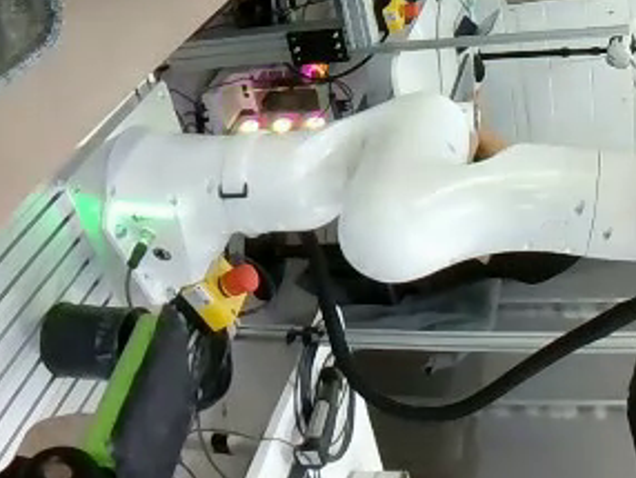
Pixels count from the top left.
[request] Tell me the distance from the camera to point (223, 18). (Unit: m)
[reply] 2.20 m.
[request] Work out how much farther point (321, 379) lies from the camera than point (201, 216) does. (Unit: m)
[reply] 0.36 m.
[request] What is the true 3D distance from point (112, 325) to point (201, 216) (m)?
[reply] 0.16 m.
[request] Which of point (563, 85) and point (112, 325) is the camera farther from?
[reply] Point (563, 85).
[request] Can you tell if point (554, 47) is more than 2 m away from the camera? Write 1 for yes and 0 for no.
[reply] 1
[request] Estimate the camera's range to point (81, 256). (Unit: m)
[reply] 0.88 m.
